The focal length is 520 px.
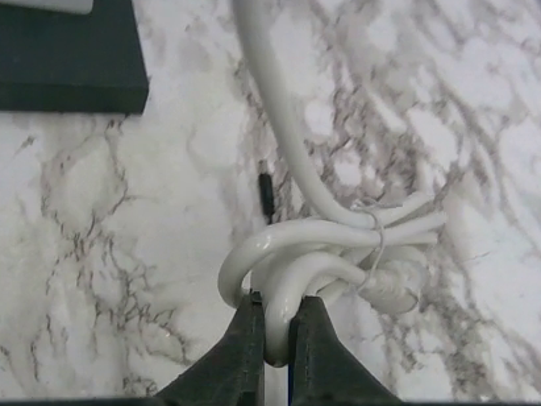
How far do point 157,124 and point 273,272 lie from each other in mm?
189

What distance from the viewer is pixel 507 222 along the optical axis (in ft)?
1.292

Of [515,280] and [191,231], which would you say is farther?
[515,280]

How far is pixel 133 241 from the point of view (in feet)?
0.906

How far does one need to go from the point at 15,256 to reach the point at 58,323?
0.039 m

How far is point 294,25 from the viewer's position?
403mm

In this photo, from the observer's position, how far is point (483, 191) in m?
0.398

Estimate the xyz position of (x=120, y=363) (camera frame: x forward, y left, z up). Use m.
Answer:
(0.245, 0.071, -0.076)

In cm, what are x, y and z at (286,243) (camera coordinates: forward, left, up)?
(15.3, -0.5, -1.2)

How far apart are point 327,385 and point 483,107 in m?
0.426

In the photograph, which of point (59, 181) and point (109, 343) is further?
point (59, 181)

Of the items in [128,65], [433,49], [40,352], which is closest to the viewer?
[40,352]

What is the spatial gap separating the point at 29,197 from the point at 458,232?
278 mm

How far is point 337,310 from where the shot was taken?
0.300 metres

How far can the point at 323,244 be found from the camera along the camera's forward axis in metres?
0.164

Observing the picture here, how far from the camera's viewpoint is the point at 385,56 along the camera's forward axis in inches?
16.88

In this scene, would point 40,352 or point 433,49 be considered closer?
point 40,352

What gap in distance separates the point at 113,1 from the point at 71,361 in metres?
0.203

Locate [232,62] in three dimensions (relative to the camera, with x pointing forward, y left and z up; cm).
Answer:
(36.1, 2.5, 9.5)

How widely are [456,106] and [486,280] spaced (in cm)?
15.8

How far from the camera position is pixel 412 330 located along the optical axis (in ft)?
1.029

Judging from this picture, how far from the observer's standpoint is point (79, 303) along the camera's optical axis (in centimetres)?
25.2

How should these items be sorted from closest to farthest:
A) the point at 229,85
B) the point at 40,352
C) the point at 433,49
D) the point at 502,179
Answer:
the point at 40,352 < the point at 229,85 < the point at 502,179 < the point at 433,49
